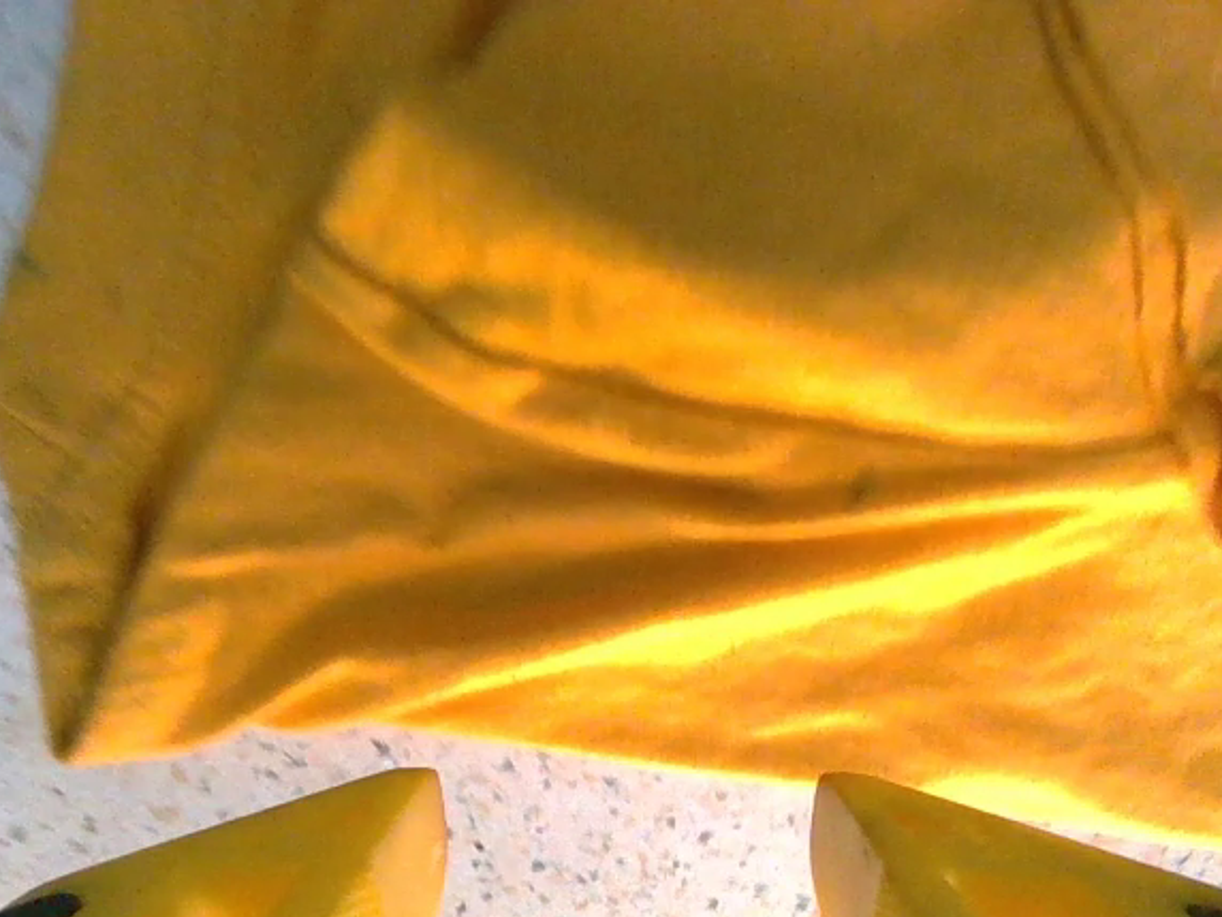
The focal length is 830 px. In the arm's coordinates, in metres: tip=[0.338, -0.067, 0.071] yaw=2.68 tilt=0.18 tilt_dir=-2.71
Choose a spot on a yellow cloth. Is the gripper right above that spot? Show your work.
Yellow cloth: pixel (765, 385)
Going straight down, the gripper lands at: (597, 632)
Gap right in the picture ≈ 0.025 m
Gap up in the picture ≈ 0.040 m
Picture right, in the arm's axes = (cos(yaw), sin(yaw)) = (cos(2.68), sin(2.68)) = (-0.895, 0.445)
Picture up, in the arm's axes = (-sin(yaw), cos(yaw)) = (-0.445, -0.895)
Move = gap right × picture right + gap up × picture up = 0.025 × (-0.895, 0.445) + 0.040 × (-0.445, -0.895) = (-0.040, -0.025) m
New position = tip + move = (0.338, -0.067) + (-0.040, -0.025) = (0.298, -0.092) m
Distance to move = √((-0.040)² + (-0.025)²) = 0.047 m
Lined up (within 0.02 m)? 0.047 ≥ 0.02, so no
